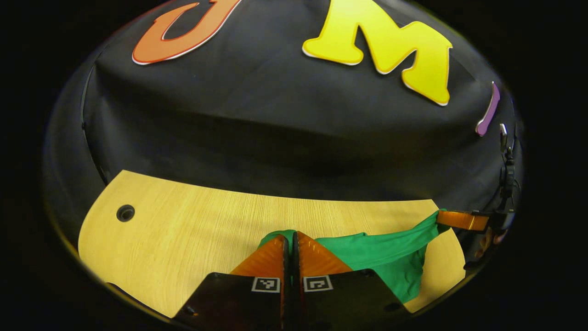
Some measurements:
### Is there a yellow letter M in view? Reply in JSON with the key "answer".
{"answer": "yes"}

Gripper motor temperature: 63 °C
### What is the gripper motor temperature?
63 °C

### Find the depth of the point at 386,258. Round it. Tell me briefly.
It's about 18 centimeters away.

### Not the pixel distance, the real one: how far is point 392,206 from the point at 386,258? Round it. Tell me briefly.
They're about 21 centimeters apart.

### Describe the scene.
A fisheye view shows a gripper with orange and black fingers over a light wood-grain surface, with green cloth by the fingers. Another orange and black gripper is at the right, by the other end of the cloth. Behind is a black backdrop with large colorful letters on it.

### What's the camera depth reading for point 392,206? Round it. Tell me briefly.
Depth: 34 centimeters.

